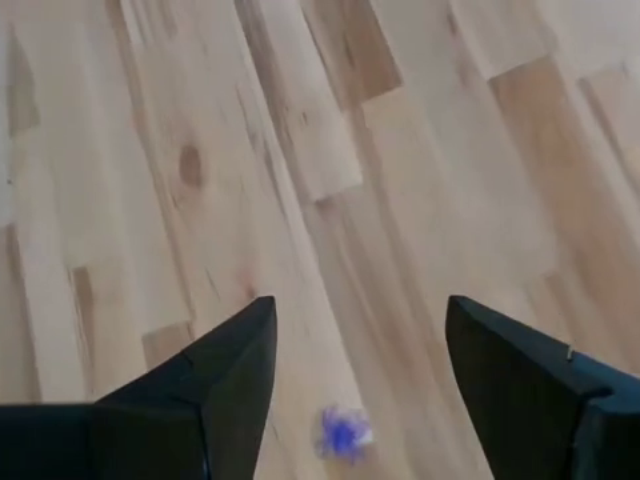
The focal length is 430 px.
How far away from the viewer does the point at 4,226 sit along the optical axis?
1.110ft

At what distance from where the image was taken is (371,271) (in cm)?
25.6

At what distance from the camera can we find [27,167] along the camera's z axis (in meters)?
0.341

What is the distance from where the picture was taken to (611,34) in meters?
0.238

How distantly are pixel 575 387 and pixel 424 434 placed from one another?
0.192 meters

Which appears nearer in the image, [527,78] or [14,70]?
[527,78]

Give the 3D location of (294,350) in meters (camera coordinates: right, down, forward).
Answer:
(-0.015, 0.066, 0.261)

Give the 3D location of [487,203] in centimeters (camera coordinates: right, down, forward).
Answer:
(9.5, -2.1, 24.3)

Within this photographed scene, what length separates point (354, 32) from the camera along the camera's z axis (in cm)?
28.2

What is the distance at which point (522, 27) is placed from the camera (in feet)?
0.829

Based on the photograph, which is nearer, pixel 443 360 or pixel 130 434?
pixel 130 434

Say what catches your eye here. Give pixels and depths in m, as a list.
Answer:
- purple trinket [346,434]: 0.245 m

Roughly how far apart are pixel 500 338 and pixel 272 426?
0.210m

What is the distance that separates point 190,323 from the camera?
283 mm

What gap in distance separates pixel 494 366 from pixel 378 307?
171mm

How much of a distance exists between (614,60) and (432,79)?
99 millimetres

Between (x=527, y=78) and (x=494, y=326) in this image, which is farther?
(x=527, y=78)

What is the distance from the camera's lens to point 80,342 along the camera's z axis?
30.4cm
